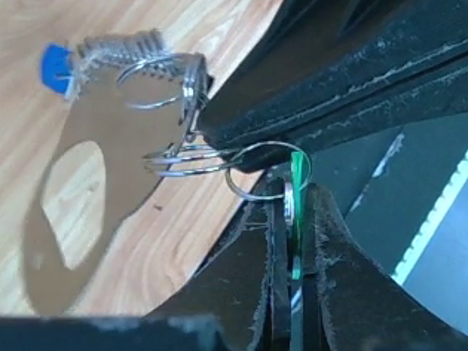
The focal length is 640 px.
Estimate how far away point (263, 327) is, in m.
0.071
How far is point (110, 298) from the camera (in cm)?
37.2
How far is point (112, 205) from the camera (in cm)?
36.5
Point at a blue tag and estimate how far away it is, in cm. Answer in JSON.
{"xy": [55, 60], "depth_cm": 35.2}
